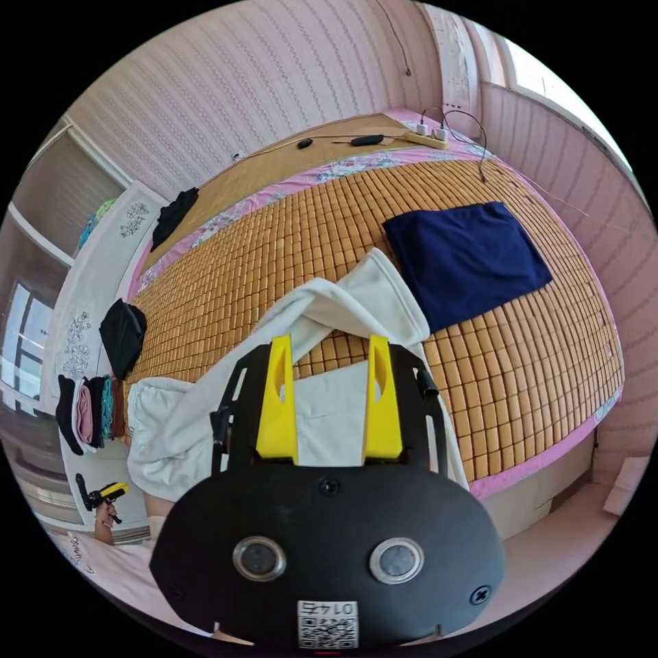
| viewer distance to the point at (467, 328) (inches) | 10.0 |
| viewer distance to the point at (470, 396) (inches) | 8.8 |
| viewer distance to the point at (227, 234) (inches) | 22.1 |
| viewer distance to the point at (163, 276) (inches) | 26.2 |
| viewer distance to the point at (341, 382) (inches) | 11.3 |
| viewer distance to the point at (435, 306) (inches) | 10.3 |
